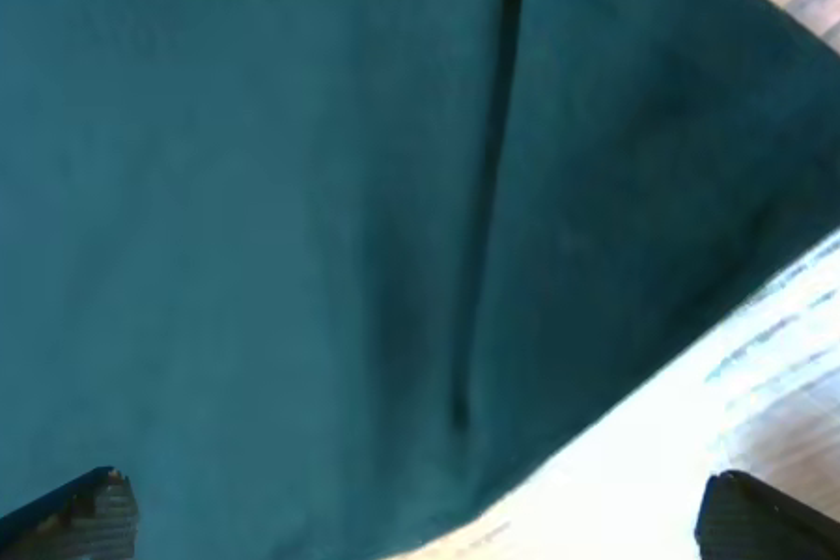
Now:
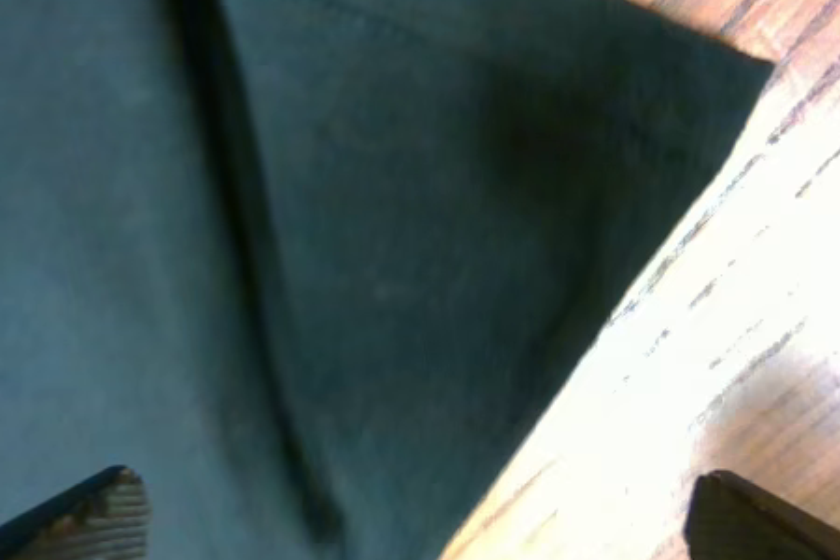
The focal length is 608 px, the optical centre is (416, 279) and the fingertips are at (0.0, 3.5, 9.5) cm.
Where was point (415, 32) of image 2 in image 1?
[667, 46]
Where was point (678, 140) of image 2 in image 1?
out of view
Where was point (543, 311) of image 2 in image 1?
[693, 284]
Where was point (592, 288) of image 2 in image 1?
[743, 273]
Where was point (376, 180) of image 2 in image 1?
[595, 152]
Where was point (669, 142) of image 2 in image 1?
out of view
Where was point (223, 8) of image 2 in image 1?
out of view
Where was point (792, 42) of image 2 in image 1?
out of view
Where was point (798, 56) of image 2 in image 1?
out of view
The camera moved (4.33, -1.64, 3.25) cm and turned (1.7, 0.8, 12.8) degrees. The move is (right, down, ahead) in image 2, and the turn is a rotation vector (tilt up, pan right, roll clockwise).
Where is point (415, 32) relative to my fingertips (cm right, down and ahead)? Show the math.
In image 1: (667, 46)
Lens distortion: small
Without the rotation = (667, 46) rotated by (-1.7, -0.8, -12.8) degrees = (600, 20)
Parallax in x = 600 − 415 = 185 px
Pixels from centre = 600 − 416 = 184 px
Depth = (focal length × move right − pixels from centre × move ahead) / parallax = (608 × 4.33 − 184 × 3.25) / 185 = (2632.64 − 598) / 185 = 2034.64 / 185 = 11.0 cm
Right of the camera = (x − centre x) × depth / focal length = (415 − 416) × 11.0 / 608 = 0.0 cm
Down from the camera = (y − centre y) × depth / focal length = (32 − 279) × 11.0 / 608 = -4.5 cm
Offset = (right, down, depth) − fingertips = (0.0, -4.5, 11.0) − (0.0, 3.5, 9.5) = (0.0, -8.0, 1.5) cm
Between the fingers? no
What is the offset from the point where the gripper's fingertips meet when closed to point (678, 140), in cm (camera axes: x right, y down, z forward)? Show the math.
In image 1: out of view, so can't triangulate
Estimated depth ≈ 11.1 cm
Right of the camera = (x − centre x) × depth / focal length = (678 − 416) × 11.1 / 608 = 4.8 cm
Down from the camera = (y − centre y) × depth / focal length = (140 − 279) × 11.1 / 608 = -2.5 cm
Offset = (right, down, depth) − fingertips = (4.8, -2.5, 11.1) − (0.0, 3.5, 9.5) = (4.8, -6.0, 1.6) cm
Between the fingers? no
